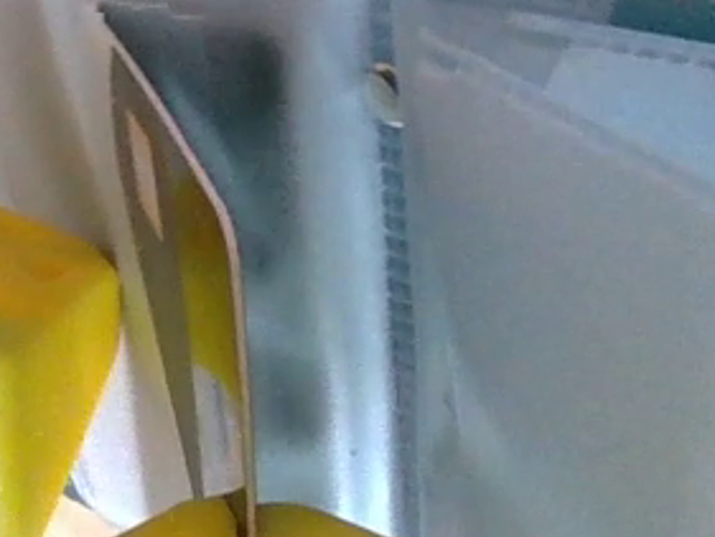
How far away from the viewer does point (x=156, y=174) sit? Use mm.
111
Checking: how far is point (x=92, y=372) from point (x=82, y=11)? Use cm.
4.3
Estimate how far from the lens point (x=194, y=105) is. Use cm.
10.7
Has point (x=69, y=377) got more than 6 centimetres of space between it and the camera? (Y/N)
Y
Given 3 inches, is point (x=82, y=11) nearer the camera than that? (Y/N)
N
